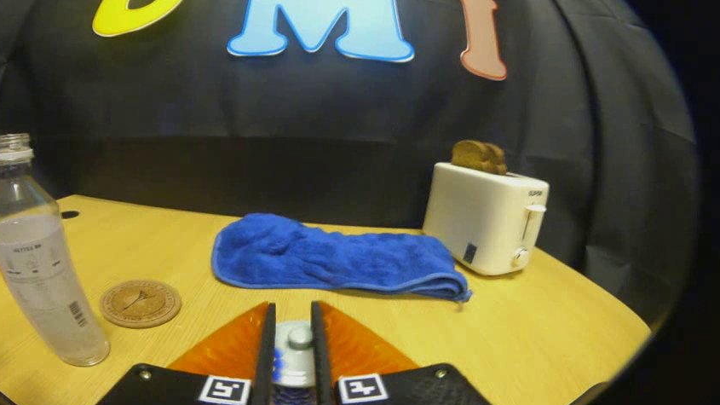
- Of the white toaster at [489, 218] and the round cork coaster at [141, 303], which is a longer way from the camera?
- the white toaster
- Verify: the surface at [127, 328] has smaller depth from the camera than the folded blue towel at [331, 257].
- yes
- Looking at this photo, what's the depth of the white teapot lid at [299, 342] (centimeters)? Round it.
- 11 cm
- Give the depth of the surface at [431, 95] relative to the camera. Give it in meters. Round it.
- 0.51 m
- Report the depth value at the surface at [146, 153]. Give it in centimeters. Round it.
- 42 cm
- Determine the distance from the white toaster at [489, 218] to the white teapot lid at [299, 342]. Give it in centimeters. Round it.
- 32 cm
